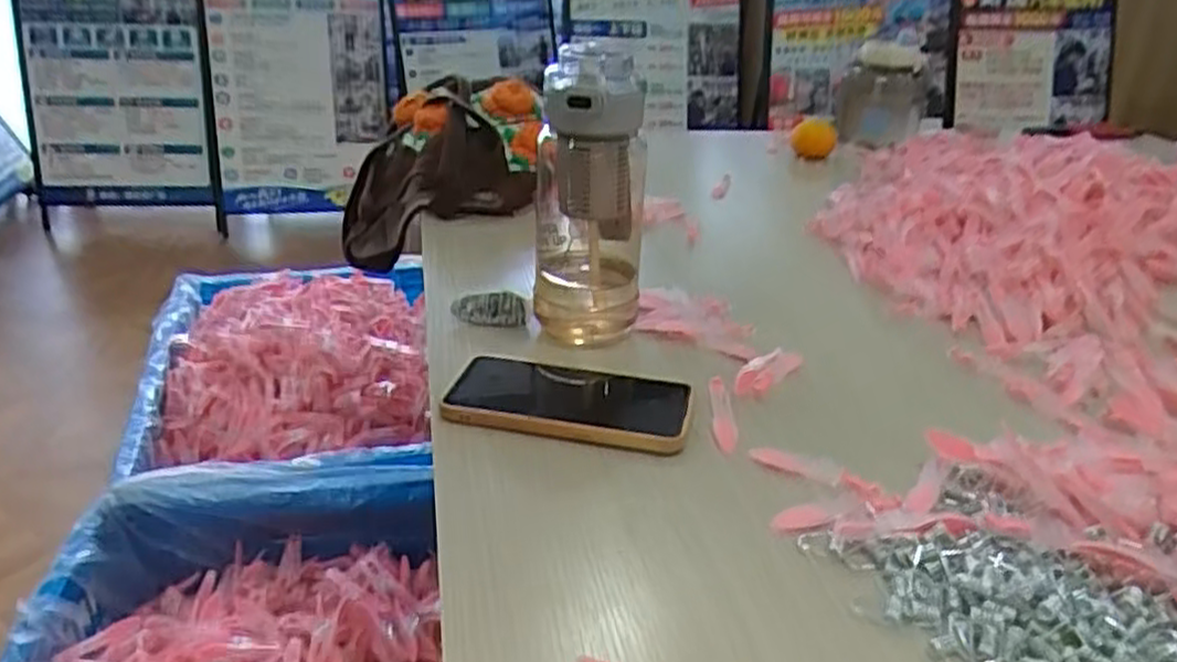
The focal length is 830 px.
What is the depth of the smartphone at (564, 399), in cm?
54.6
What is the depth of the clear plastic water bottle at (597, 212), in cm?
60.3
